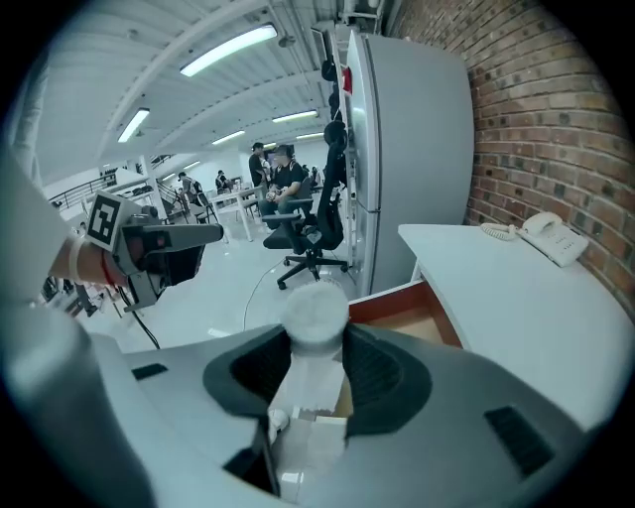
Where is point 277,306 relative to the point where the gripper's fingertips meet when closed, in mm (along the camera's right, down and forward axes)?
(-294, 358, 961)

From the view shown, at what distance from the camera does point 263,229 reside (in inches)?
101.60

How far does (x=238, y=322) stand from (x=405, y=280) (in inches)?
45.13

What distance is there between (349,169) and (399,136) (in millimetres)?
549

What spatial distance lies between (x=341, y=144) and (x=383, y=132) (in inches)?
14.95

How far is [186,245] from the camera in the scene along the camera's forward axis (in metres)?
0.152

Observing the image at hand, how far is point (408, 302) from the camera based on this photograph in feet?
1.196

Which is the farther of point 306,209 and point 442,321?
point 306,209

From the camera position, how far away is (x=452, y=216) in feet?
1.922

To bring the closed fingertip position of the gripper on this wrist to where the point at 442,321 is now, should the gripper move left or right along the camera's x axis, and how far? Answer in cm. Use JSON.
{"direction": "right", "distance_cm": 29.8}

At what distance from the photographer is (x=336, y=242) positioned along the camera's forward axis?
1037 millimetres

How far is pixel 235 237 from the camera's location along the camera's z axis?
2423 millimetres

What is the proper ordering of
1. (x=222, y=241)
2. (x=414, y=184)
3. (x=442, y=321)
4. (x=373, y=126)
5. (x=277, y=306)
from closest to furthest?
(x=442, y=321) < (x=373, y=126) < (x=414, y=184) < (x=277, y=306) < (x=222, y=241)

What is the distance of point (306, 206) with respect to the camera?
135.1cm

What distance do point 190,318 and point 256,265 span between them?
0.839 metres

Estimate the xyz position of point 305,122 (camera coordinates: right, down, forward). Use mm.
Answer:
(-362, -3813, 3600)

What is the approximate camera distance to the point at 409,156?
1.629 ft

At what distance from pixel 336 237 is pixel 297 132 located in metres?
4.550

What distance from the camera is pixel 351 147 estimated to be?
0.923 m

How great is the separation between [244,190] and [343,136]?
1.769 m

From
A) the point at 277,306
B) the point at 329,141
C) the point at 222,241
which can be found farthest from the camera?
the point at 222,241

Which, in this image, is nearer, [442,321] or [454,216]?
[442,321]

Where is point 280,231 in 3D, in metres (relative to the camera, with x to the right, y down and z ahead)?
(-0.283, -0.152, 1.115)

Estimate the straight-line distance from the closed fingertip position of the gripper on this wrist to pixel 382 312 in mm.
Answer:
374

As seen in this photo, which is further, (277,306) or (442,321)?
(277,306)

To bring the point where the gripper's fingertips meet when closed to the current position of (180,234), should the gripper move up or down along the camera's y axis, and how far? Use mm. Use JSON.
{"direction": "up", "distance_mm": 73}

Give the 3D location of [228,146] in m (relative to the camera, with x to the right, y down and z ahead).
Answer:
(-2.714, -3.224, 3.621)
